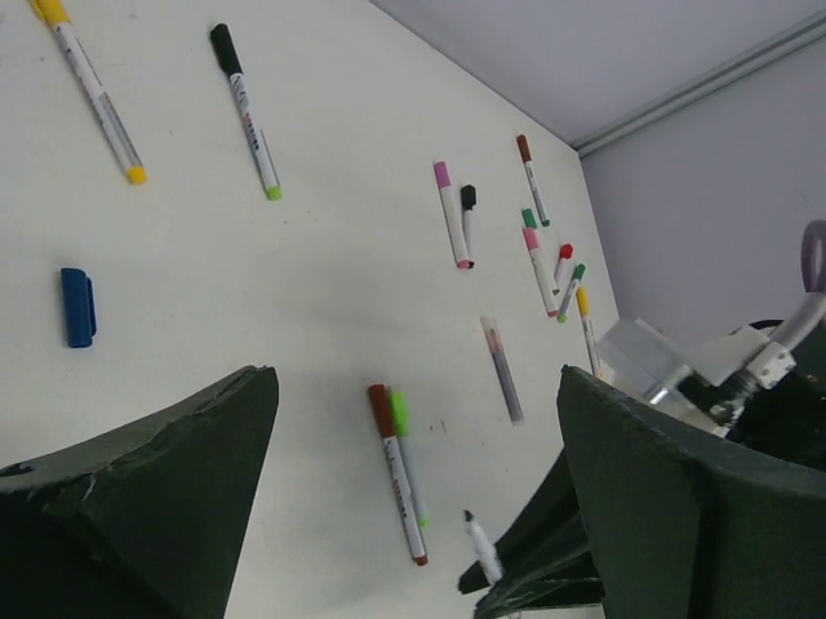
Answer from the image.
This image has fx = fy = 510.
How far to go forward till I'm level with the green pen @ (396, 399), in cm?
Approximately 12.5 cm.
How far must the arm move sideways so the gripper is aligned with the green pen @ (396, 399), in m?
0.015 m left.
